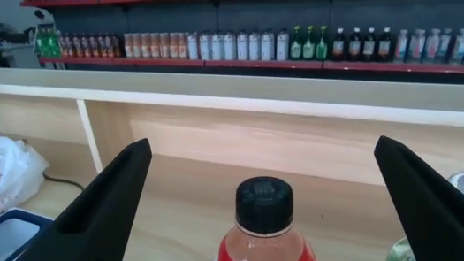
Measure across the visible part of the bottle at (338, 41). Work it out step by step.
Physical span: about 18.0 cm
Edge pixels: (338, 28), (338, 60)
Span in the image = 60 - 28 = 32 px
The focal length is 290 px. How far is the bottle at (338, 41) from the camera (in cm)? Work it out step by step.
Depth = focal length * physical span / span in the image = 290 * 18.0 / 32 = 163.1 cm
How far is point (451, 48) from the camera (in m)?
1.521
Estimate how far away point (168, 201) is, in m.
0.469
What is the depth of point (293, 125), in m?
0.473
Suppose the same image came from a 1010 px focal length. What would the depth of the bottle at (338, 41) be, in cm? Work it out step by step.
Depth = focal length * physical span / span in the image = 1010 * 18.0 / 32 = 568.1 cm
